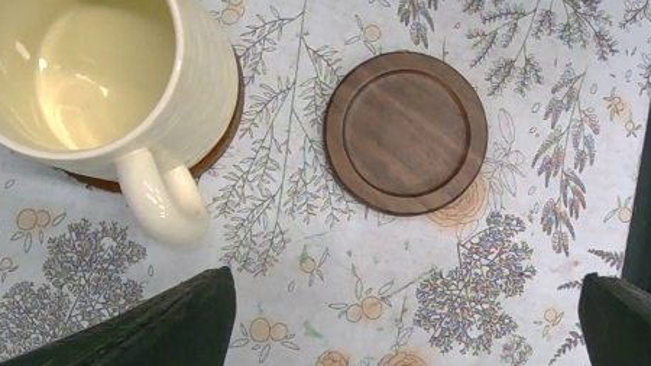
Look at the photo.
Would shifting the gripper slightly leftward, as seen by the camera, bring it nearer to the white mug near (87,54)?
yes
Which vertical edge of the frame is the closest one to the white mug near (87,54), left or right?
left
